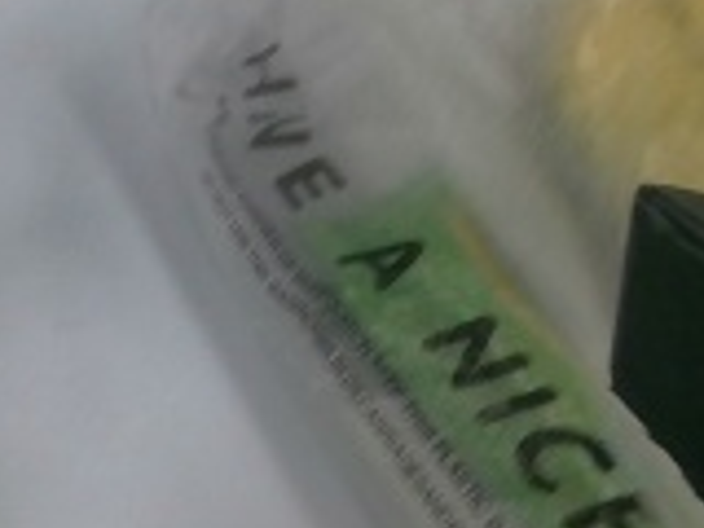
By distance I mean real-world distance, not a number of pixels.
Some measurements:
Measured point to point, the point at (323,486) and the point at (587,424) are 5.1 cm apart.
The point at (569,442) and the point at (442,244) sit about 4.4 cm from each other.
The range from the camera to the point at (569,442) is 18.1 cm.
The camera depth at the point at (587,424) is 18.2 cm.
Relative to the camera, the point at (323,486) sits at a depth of 19.2 cm.
